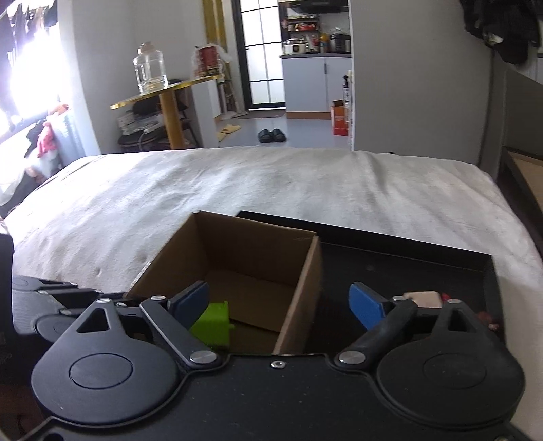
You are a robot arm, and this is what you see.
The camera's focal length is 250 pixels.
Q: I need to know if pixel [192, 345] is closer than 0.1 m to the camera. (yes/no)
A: Yes
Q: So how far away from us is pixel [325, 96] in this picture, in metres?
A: 2.4 m
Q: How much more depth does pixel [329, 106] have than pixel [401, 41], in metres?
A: 1.4 m
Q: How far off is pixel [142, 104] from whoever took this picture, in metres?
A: 1.4 m
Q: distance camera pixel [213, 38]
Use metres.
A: 2.5 m
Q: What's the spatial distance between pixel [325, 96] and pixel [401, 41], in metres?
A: 1.4 m
